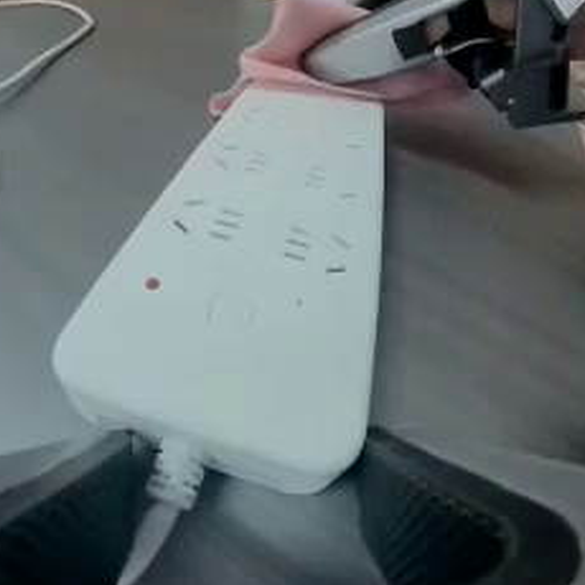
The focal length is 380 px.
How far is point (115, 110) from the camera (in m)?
0.25
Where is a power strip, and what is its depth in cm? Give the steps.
Pixel: (245, 275)
Edges: (110, 262), (376, 305)
Span in pixels = sqrt((376 - 110)**2 + (305 - 262)**2) = 269 px
Physical span ~ 8.3 cm
Depth = focal length * physical span / span in pixels = 380 * 8.3 / 269 = 11.7 cm
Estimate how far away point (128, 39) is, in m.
0.36
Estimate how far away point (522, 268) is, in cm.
17.4
